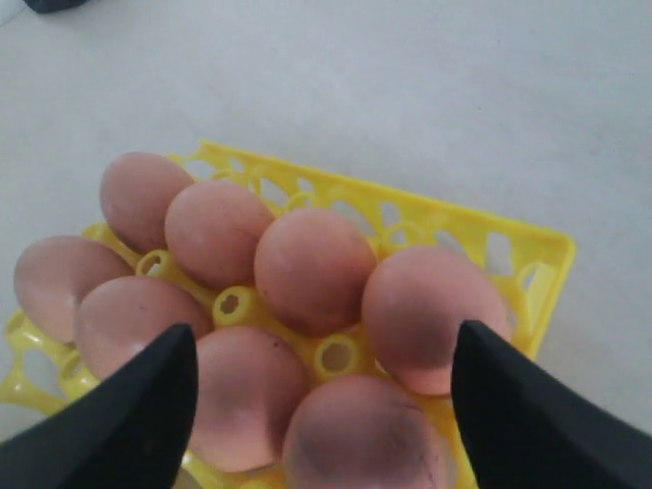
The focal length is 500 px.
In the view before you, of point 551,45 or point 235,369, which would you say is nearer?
point 235,369

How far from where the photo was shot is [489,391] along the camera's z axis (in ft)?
0.319

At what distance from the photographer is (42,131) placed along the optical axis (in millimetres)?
424

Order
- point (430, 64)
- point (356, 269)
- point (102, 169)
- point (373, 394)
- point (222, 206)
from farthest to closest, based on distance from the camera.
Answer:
point (102, 169) > point (430, 64) > point (222, 206) > point (356, 269) > point (373, 394)

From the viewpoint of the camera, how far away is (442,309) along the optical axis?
139mm

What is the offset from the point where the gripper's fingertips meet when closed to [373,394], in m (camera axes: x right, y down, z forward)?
(0.014, 0.013, 0.013)

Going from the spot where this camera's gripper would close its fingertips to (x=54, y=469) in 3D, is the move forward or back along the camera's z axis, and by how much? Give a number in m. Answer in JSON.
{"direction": "back", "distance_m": 0.054}

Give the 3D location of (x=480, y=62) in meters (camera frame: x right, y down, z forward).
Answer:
(0.090, -0.093, 0.291)

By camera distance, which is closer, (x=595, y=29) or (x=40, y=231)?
(x=595, y=29)

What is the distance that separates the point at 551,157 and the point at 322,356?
149mm

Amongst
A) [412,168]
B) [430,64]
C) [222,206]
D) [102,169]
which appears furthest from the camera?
[102,169]

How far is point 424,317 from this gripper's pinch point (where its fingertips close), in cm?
3.5

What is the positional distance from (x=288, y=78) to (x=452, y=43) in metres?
0.110

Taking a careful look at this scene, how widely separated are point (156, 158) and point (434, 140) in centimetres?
14.2

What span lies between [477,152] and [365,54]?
12.1cm

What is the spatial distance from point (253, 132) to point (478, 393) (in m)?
0.253

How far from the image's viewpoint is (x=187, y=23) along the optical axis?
1.470ft

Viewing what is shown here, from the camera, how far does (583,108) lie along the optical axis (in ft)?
0.811

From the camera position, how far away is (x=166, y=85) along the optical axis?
39.9cm

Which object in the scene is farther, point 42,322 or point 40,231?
point 40,231

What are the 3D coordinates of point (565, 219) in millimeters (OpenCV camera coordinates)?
(104, -2, 217)

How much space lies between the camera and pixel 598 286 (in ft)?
0.644

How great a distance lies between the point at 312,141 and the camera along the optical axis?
0.301 m

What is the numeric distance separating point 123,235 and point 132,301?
5.7 cm

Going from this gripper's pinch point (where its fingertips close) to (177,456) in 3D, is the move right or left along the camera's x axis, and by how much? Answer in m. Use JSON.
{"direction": "left", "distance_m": 0.031}

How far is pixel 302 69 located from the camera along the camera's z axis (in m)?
0.348

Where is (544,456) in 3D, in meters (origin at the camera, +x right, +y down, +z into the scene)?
(0.033, 0.035, 0.076)
